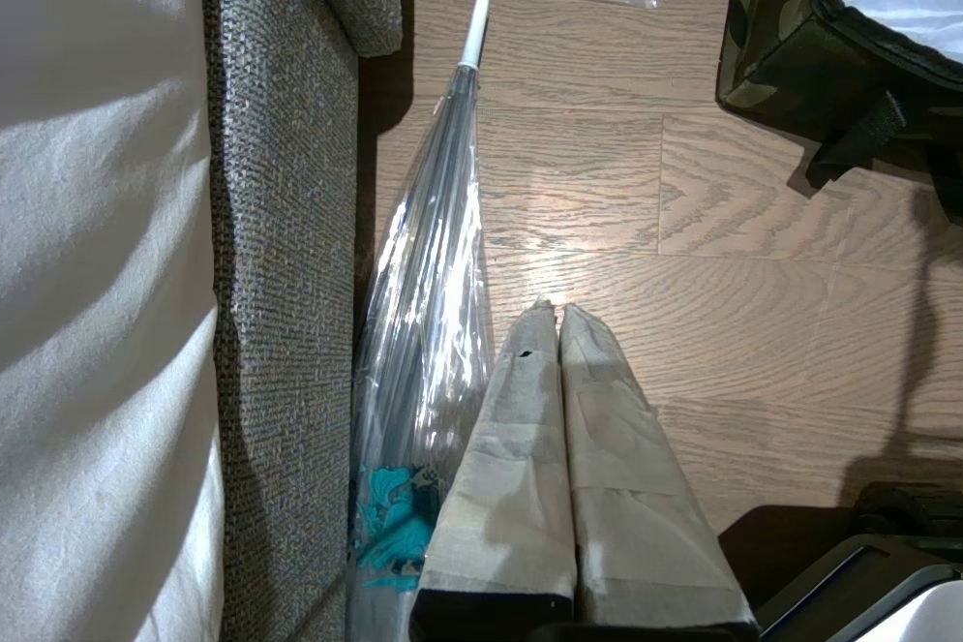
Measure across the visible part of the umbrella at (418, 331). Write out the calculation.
Real span ~ 11.4 cm
Endpoints: (364, 321), (491, 346)
Span in the image = sqrt((491 - 364)**2 + (346 - 321)**2) = 129 px
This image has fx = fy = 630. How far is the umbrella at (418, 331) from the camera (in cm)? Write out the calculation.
Depth = focal length * real span / span in the image = 630 * 11.4 / 129 = 55.7 cm
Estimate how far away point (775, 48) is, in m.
0.472
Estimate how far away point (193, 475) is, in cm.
24.0
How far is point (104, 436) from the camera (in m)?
0.191
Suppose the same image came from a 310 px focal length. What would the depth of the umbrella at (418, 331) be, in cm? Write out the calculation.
Depth = focal length * real span / span in the image = 310 * 11.4 / 129 = 27.4 cm
